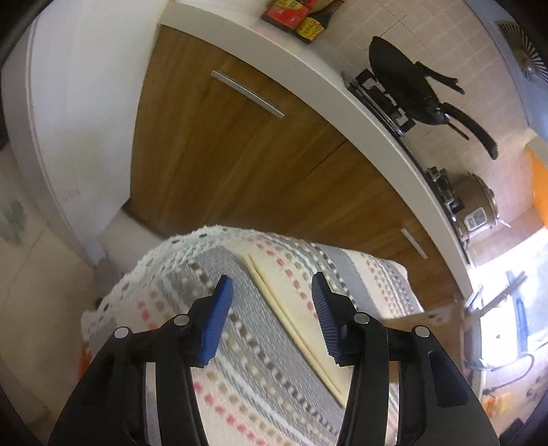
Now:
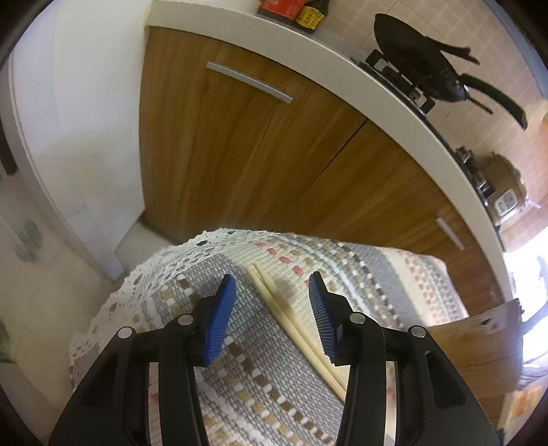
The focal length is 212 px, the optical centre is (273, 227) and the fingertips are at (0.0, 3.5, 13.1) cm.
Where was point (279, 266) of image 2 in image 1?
[267, 258]
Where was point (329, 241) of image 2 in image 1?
[304, 241]
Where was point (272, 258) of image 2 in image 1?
[260, 252]
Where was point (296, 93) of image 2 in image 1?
[287, 110]
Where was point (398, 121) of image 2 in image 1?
[374, 144]
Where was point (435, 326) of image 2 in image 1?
[392, 319]
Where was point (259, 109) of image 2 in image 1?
[253, 119]
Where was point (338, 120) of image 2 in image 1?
[322, 136]
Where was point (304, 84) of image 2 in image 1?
[295, 102]
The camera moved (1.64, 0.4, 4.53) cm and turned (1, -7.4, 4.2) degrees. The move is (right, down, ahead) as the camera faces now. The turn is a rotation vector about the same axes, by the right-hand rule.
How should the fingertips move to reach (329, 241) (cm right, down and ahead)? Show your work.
Same point in image 1: (304, 241)
Lens distortion: small
With the camera's turn undone = (304, 241) rotated by (-1, 7.4, -4.2) degrees = (334, 242)
Parallax in x = 334 - 329 = 5 px, too small to triangulate
Estimated depth ~ 18.3 cm
Right of the camera ~ 5.0 cm
Down from the camera ~ 1.2 cm
Offset = (right, down, depth) - fingertips = (5.0, 1.2, 18.3) - (0.0, 3.5, 13.1) = (5.0, -2.3, 5.2) cm
Between the fingers? no
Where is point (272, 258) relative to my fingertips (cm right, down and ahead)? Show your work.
Same point in image 1: (260, 252)
Lens distortion: small
With the camera's turn undone = (260, 252) rotated by (-1, 7.4, -4.2) degrees = (289, 256)
Parallax in x = 289 - 272 = 17 px
Pixels from centre = 289 - 273 = 16 px
Depth = (focal length * move right - pixels from centre * move ahead) / parallax = (212 * 1.64 - 16 * 4.53) / 17 = (347.68 - 72.48) / 17 = 275.2 / 17 = 16.2 cm
Right of the camera = (x - centre x) * depth / focal length = (272 - 273) * 16.2 / 212 = -0.1 cm
Down from the camera = (y - centre y) * depth / focal length = (258 - 227) * 16.2 / 212 = 2.4 cm
Offset = (right, down, depth) - fingertips = (-0.1, 2.4, 16.2) - (0.0, 3.5, 13.1) = (-0.1, -1.1, 3.1) cm
Between the fingers? no
